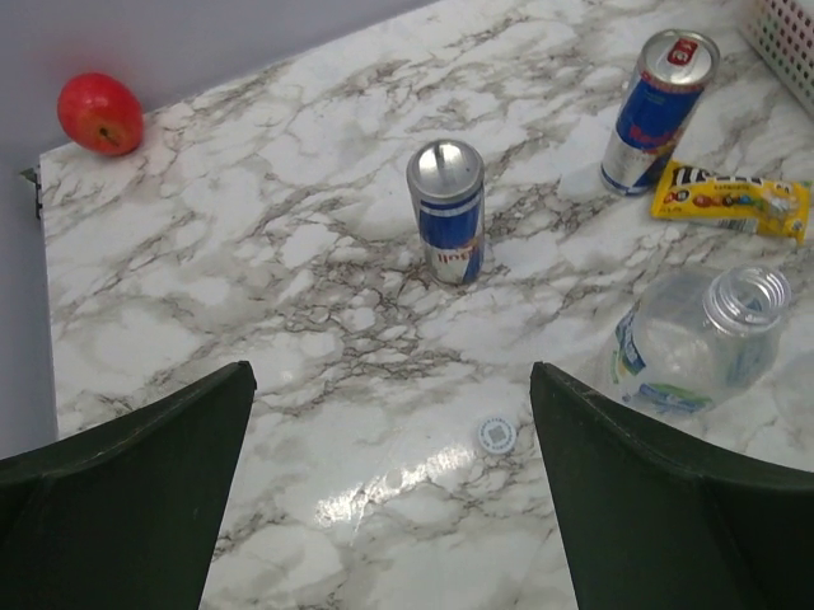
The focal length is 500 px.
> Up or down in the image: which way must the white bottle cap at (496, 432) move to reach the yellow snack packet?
up
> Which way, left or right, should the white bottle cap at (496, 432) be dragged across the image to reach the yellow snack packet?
right
